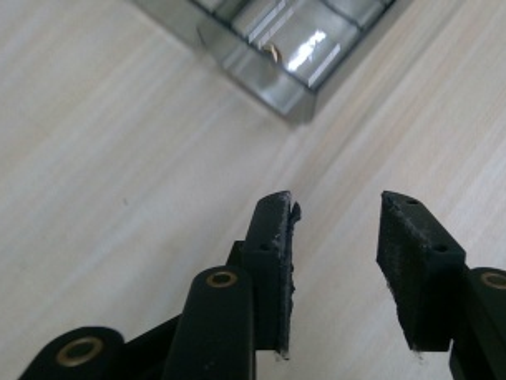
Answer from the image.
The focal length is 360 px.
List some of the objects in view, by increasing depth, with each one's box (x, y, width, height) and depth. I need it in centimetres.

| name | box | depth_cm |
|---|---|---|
| small brass ring | [56, 337, 47, 30] | 7.0 |
| small brass ring | [207, 270, 30, 19] | 9.0 |
| small brass ring | [260, 41, 22, 22] | 17.8 |
| clear plastic organizer box | [134, 0, 277, 124] | 17.8 |

